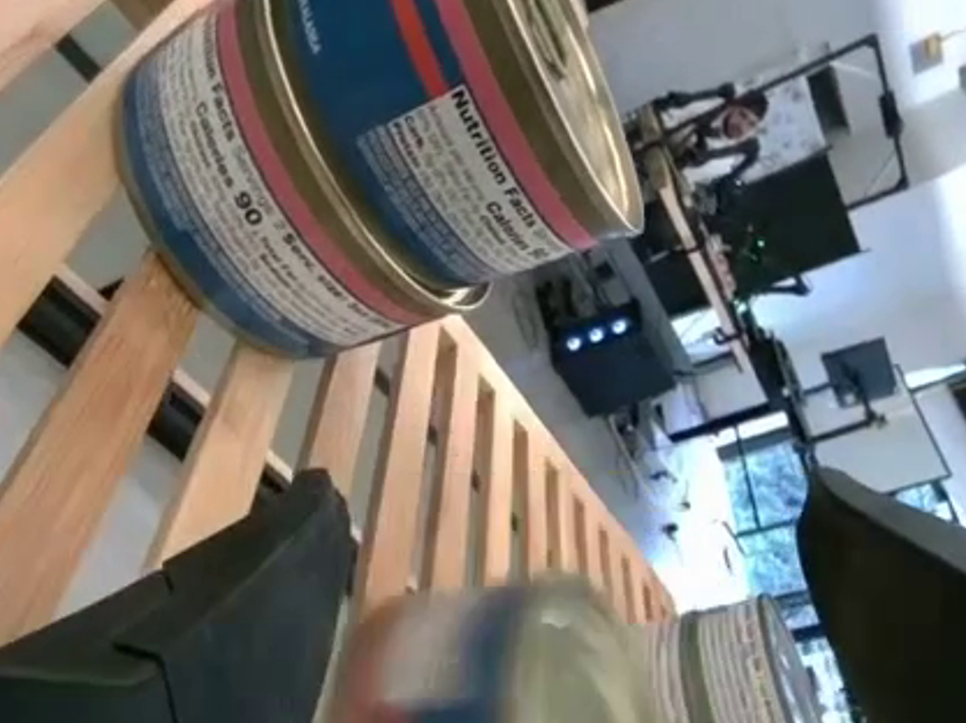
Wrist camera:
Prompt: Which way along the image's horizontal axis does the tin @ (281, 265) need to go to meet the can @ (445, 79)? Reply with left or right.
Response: Right

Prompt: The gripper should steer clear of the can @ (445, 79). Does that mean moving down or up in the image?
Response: Down

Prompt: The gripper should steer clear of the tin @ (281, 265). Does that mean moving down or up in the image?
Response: Down

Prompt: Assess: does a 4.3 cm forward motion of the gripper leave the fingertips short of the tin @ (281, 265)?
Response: Yes

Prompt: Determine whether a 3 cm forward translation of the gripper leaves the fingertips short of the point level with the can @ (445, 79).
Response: Yes

